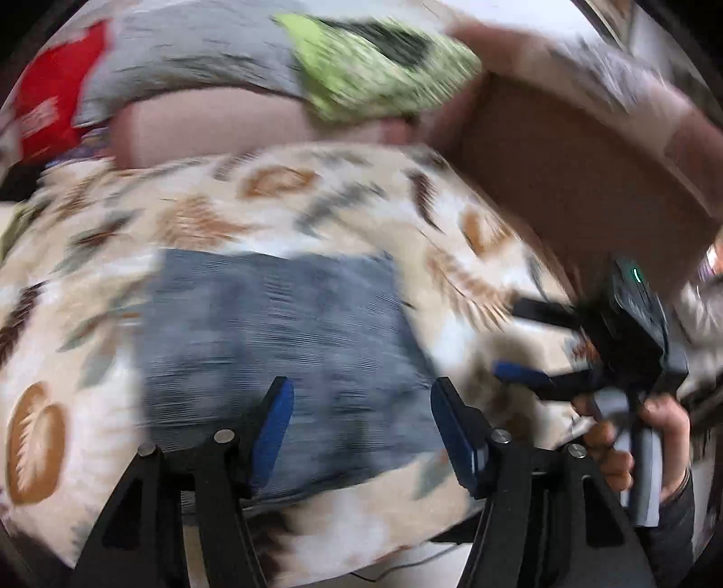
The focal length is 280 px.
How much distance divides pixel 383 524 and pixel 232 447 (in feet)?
0.51

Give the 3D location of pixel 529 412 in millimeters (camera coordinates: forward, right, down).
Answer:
(234, 175, 105)

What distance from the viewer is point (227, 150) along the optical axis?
0.49 m

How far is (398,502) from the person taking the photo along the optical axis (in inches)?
6.62

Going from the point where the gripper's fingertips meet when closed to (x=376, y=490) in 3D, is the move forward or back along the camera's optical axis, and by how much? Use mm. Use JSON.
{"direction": "forward", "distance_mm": 41}

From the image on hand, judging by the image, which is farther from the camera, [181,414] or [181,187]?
[181,187]

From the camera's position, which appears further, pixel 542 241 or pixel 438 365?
pixel 542 241

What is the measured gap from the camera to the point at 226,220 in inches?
12.66

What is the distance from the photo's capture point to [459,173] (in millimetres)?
628

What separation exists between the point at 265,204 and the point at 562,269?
1.763ft

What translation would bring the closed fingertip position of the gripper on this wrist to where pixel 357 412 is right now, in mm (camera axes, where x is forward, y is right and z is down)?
(62, -2, 40)

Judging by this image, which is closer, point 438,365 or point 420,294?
point 438,365

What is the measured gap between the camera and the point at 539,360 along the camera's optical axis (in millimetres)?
278

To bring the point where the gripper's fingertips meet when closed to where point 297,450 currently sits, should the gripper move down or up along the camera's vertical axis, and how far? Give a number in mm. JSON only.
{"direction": "down", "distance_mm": 59}

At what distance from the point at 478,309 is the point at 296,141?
540 mm

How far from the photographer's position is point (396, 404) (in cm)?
20.4

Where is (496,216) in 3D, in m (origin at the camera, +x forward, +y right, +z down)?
(0.494, 0.278, -0.191)

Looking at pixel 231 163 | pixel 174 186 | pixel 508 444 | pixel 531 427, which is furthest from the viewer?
pixel 231 163

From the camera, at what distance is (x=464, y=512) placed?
0.557 feet

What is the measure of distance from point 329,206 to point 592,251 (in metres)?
0.49

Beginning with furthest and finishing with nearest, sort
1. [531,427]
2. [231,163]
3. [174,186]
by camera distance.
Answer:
[231,163]
[174,186]
[531,427]

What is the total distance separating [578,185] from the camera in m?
0.39

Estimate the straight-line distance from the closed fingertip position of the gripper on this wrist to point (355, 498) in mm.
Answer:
105

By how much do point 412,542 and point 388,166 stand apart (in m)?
0.61

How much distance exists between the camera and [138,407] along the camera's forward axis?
6.13 inches

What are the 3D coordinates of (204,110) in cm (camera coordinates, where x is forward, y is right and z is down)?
(41.4, -34.0, -43.5)

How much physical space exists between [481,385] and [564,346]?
0.579 ft
